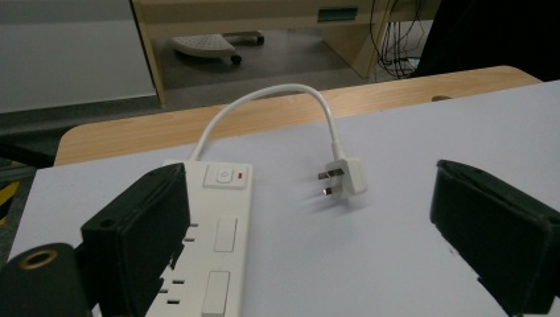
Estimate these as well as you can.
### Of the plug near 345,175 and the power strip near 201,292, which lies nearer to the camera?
the power strip

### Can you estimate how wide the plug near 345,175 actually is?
~1.4 inches

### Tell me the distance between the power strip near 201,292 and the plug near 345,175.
~6.0 inches

